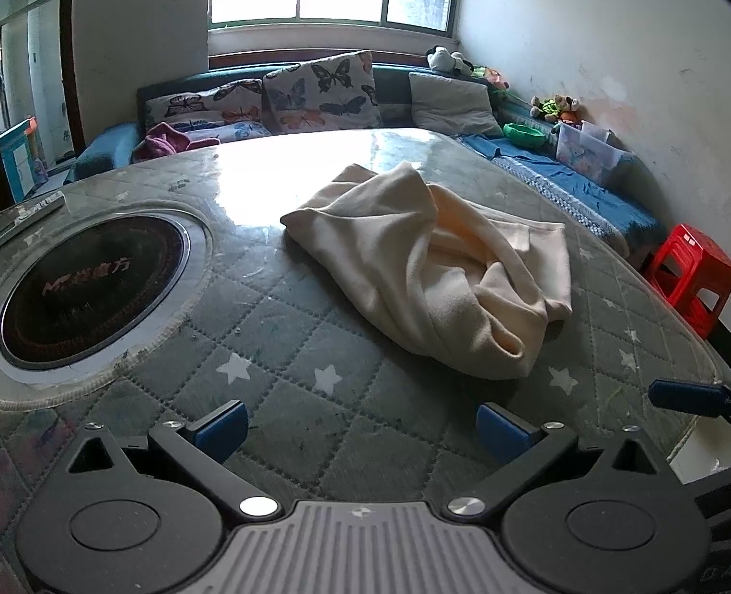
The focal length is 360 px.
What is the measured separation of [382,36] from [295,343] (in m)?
2.970

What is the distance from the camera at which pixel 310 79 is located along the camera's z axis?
1.647 metres

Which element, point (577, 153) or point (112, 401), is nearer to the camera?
point (112, 401)

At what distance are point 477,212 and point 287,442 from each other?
9.66 inches

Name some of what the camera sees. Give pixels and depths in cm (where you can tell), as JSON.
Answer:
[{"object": "round black hotplate", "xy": [92, 282], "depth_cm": 27.8}, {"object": "flat grey remote control", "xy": [26, 217]}, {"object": "cream garment", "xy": [437, 264]}, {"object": "red plastic stool", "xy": [691, 273]}]

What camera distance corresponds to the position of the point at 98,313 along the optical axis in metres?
0.249

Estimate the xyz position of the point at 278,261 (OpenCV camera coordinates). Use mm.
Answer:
(-78, -32, 311)

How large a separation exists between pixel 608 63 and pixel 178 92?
2476 mm

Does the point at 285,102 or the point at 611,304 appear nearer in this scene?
the point at 611,304

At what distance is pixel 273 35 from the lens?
1994 mm

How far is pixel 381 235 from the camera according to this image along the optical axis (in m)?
0.273

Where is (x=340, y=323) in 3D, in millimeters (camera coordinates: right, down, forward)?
(-19, 20, 263)

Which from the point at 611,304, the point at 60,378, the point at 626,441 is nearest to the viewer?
the point at 626,441

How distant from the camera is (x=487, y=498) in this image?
62 millimetres

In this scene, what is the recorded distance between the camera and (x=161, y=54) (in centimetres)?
135.7

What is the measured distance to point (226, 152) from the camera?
53.9cm

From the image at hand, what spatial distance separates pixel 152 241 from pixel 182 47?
6.105ft

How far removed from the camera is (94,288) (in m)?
0.272
